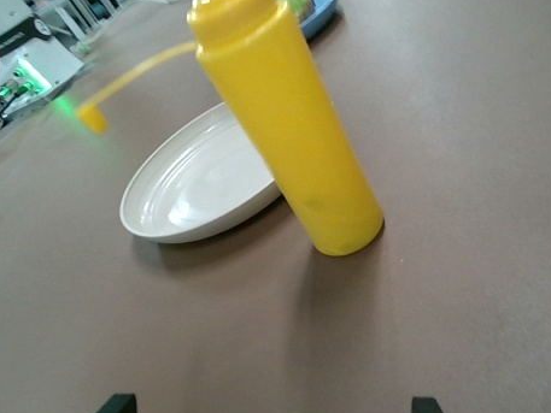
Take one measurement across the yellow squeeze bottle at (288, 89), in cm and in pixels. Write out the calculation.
Actual size ≈ 4.3 cm
Edge pixels: (239, 121), (317, 71)
Size in the image = √((317 − 239)² + (121 − 71)²) = 93 px
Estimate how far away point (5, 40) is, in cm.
100.1
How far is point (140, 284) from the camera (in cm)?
35.3
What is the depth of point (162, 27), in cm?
105.2
